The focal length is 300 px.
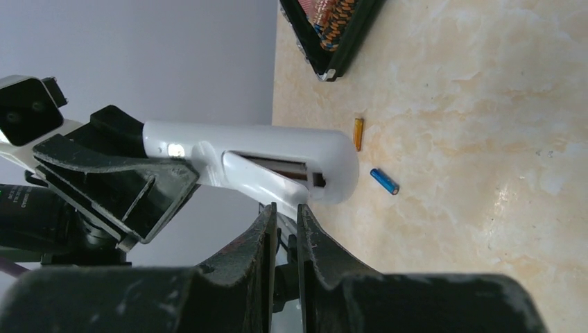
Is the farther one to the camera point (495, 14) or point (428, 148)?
point (428, 148)

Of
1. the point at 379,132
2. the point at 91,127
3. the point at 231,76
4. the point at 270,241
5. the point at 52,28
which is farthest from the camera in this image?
the point at 231,76

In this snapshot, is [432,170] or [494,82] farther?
[432,170]

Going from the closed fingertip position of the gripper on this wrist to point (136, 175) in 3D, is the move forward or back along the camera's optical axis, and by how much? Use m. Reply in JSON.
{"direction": "forward", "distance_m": 0.054}

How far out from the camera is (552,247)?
207mm

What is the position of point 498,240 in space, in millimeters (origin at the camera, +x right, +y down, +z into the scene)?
(166, 58, 241)

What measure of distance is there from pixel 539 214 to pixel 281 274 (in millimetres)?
385

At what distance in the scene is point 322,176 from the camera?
0.158 metres

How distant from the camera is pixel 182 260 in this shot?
76.8cm

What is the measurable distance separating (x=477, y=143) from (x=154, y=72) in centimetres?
59.0

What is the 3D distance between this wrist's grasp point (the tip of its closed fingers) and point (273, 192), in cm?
1.3

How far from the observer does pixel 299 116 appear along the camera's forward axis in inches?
21.83

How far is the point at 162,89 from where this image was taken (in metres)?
0.622

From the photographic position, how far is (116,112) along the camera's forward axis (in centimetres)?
24.2

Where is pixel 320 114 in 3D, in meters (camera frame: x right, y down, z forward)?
(0.043, -0.088, 0.487)

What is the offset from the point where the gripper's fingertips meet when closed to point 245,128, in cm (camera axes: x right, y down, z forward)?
(-2.4, -4.4, 2.7)

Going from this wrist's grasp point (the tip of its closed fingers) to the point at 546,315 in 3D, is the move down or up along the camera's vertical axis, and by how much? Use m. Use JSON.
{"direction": "down", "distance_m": 0.085}

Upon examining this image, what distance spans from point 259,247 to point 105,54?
2.071 feet

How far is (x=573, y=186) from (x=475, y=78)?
10.7 centimetres

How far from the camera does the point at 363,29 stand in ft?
1.188

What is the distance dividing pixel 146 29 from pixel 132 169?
49.3cm

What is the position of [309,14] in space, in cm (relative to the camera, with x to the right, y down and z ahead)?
(2.3, -22.4, 43.6)

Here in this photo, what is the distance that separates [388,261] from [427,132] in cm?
16.4

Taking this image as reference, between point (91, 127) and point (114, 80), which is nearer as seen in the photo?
point (91, 127)

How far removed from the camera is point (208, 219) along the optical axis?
766mm

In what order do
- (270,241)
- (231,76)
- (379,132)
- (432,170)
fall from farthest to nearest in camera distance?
(231,76), (379,132), (432,170), (270,241)

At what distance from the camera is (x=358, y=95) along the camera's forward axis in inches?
15.46
